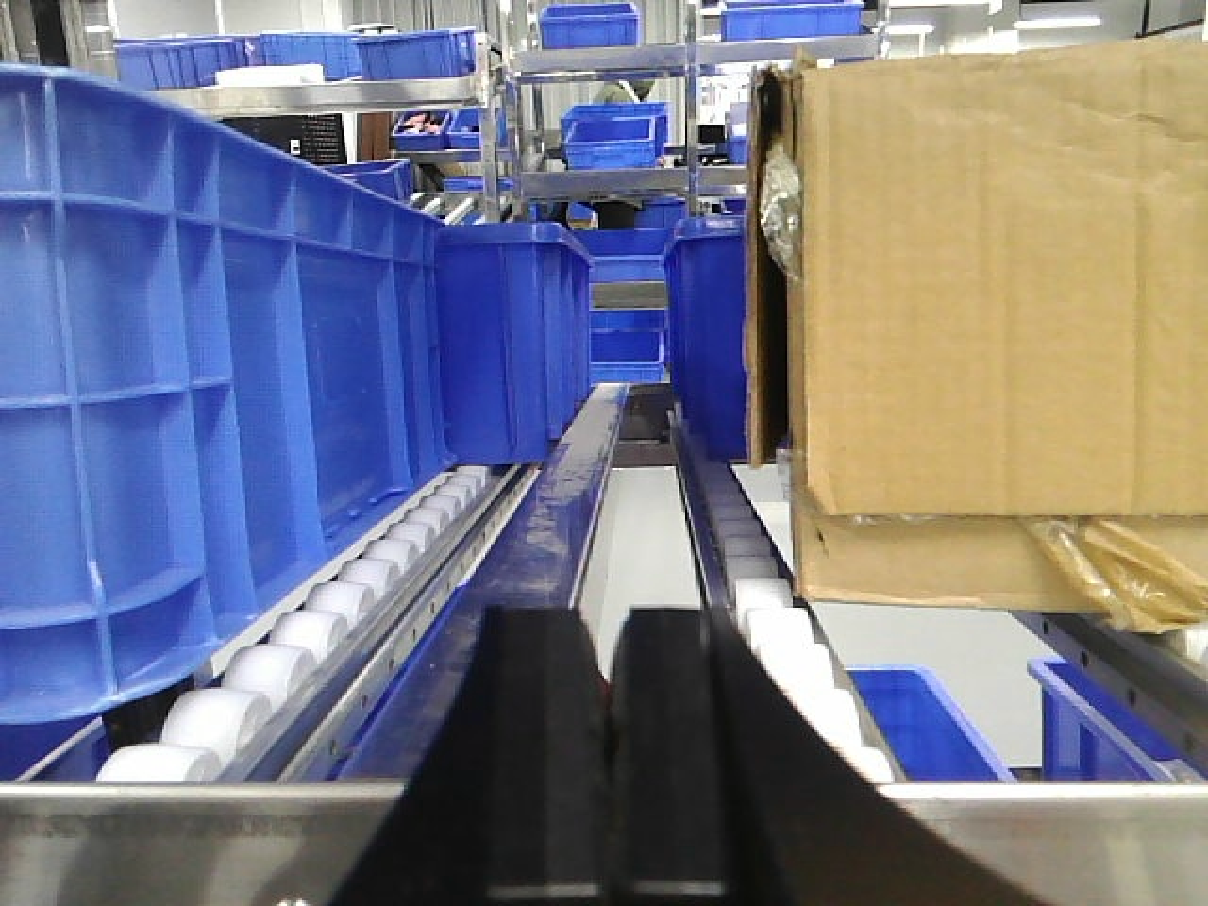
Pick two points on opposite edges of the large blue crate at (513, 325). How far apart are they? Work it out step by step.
Real size ≈ 17.0 cm
Edge pixels: (513, 223), (513, 461)
Size in pixels = 461 - 223 = 238 px
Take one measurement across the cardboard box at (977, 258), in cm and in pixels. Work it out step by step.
Real size ≈ 19.4 cm
Edge pixels: (977, 57), (977, 604)
Size in pixels = 604 - 57 = 547 px
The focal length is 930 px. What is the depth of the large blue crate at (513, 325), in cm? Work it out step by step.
Distance from the camera = focal length * real size / size in pixels = 930 * 17.0 / 238 = 66.4 cm
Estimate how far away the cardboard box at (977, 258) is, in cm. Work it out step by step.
Distance from the camera = focal length * real size / size in pixels = 930 * 19.4 / 547 = 33.0 cm
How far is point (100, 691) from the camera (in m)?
0.248
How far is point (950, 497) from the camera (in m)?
0.333
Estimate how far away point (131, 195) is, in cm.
25.7
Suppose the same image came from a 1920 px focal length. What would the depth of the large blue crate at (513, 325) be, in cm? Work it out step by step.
Distance from the camera = focal length * real size / size in pixels = 1920 * 17.0 / 238 = 137.1 cm
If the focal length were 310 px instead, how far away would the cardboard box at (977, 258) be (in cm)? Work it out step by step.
Distance from the camera = focal length * real size / size in pixels = 310 * 19.4 / 547 = 11.0 cm
